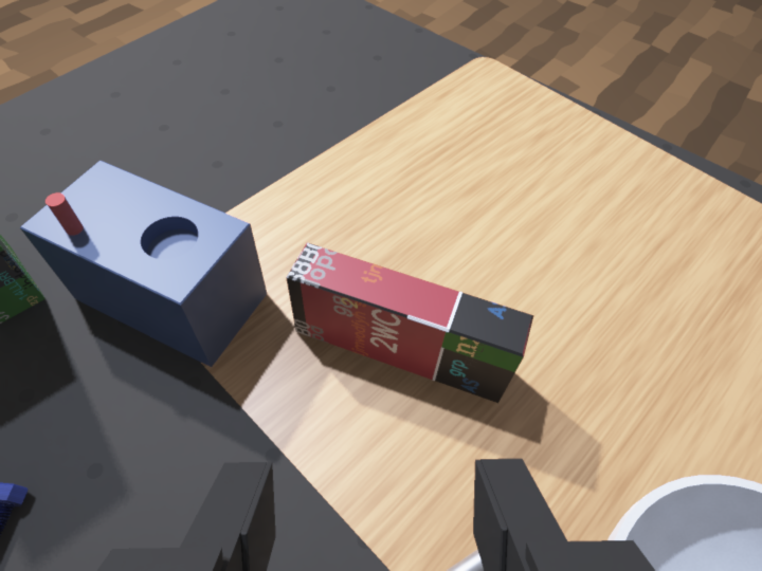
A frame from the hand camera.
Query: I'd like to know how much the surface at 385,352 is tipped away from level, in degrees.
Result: approx. 90°
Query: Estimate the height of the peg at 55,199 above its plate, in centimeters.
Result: approx. 1.5 centimetres
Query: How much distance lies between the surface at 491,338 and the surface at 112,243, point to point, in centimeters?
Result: approx. 14.0 centimetres
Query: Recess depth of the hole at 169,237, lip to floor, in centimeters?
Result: approx. 0.7 centimetres
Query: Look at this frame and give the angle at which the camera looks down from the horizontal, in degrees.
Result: approx. 55°
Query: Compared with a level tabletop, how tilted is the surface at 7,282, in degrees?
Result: approx. 90°
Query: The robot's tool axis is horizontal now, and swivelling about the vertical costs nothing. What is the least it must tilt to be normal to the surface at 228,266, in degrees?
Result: approx. 0°
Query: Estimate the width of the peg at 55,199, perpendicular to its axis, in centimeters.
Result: approx. 0.6 centimetres
